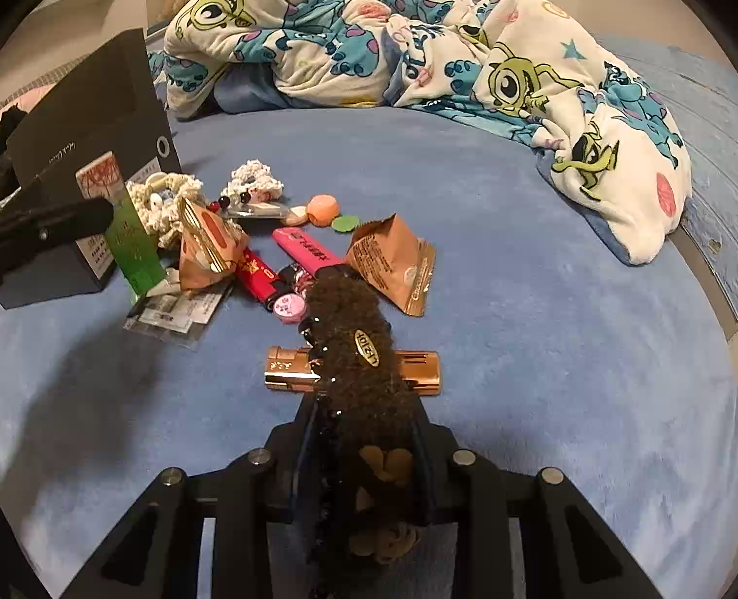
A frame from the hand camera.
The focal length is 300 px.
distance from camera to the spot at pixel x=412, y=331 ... 155 mm.
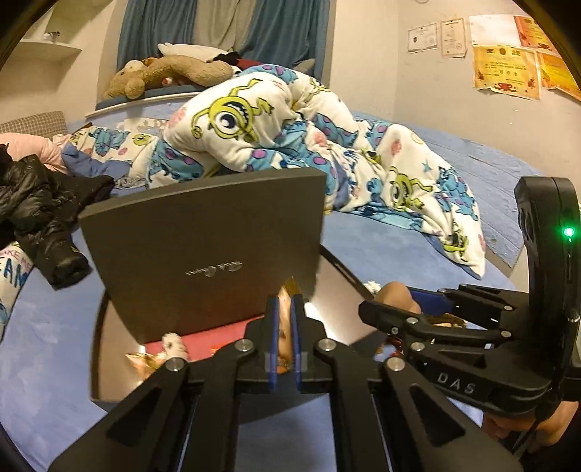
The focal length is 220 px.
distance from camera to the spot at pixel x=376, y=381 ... 61 mm.
